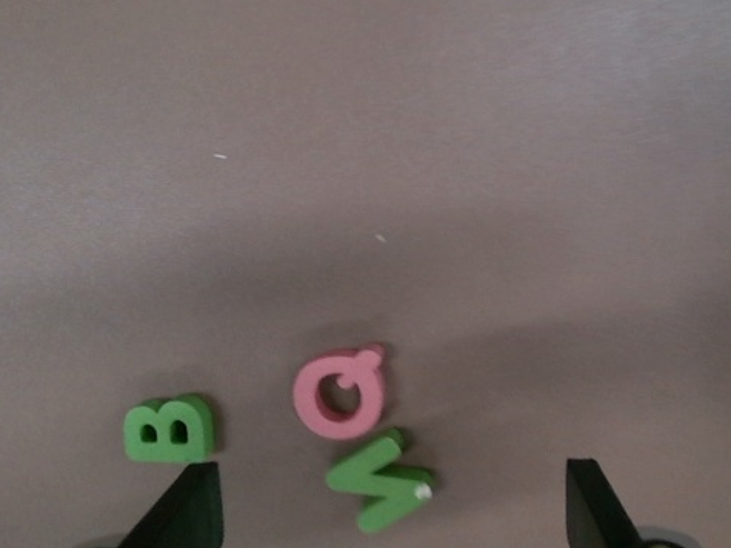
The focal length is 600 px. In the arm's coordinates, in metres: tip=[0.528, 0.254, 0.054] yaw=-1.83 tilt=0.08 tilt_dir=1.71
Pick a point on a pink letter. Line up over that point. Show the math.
Pink letter: pixel (356, 367)
Going straight down, the gripper lands at: (414, 392)
Offset right in the image ≈ -0.020 m
Offset up in the image ≈ 0.012 m
Image right, in the arm's axes = (cos(yaw), sin(yaw)) = (cos(-1.83), sin(-1.83)) = (-0.256, -0.967)
Image up, in the arm's axes = (-sin(yaw), cos(yaw)) = (0.967, -0.256)
Move = offset right × image right + offset up × image up = -0.020 × (-0.256, -0.967) + 0.012 × (0.967, -0.256) = (0.017, 0.016) m
Target = tip + move = (0.528, 0.254) + (0.017, 0.016) = (0.545, 0.270) m
Distance to move = √(0.017² + 0.016²) = 0.023 m
Already lined up (within 0.02 m)? 0.023 ≥ 0.02, so no
